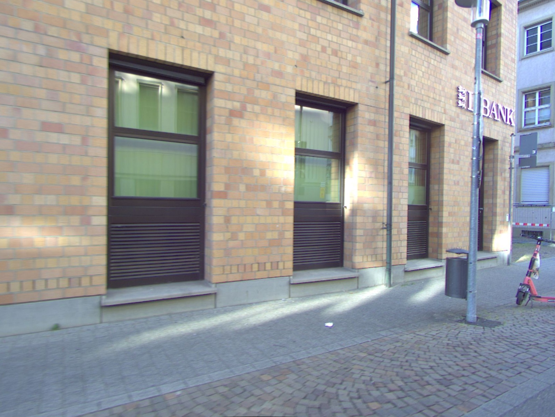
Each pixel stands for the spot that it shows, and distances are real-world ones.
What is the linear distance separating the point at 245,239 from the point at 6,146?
336 cm

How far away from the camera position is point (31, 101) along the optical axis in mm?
3960

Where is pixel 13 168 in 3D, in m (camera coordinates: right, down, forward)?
(-3.10, -0.45, 3.86)

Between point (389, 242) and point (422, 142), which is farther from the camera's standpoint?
point (422, 142)

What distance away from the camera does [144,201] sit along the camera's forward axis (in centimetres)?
504

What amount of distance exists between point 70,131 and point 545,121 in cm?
2368

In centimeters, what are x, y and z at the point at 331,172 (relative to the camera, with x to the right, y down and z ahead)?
(113, -72, 727)

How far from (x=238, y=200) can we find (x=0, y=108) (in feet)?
10.5

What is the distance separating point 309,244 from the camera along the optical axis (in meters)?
6.71

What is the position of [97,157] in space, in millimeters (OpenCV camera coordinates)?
(-2354, -638, 4353)

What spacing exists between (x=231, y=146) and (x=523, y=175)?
21.5 m

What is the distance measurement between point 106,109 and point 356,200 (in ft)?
15.2

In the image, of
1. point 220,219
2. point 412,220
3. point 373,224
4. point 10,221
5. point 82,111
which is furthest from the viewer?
point 412,220

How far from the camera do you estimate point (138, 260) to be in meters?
4.97

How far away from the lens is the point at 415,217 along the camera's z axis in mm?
8592

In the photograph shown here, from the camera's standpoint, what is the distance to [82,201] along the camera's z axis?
427 centimetres

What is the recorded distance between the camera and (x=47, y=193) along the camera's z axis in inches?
159

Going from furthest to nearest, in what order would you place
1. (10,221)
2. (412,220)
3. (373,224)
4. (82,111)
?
(412,220)
(373,224)
(82,111)
(10,221)

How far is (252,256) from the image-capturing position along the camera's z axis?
5.58 m

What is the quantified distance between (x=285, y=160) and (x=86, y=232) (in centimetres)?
323

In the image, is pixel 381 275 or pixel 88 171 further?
pixel 381 275

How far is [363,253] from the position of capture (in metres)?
6.93

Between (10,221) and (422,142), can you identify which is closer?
(10,221)
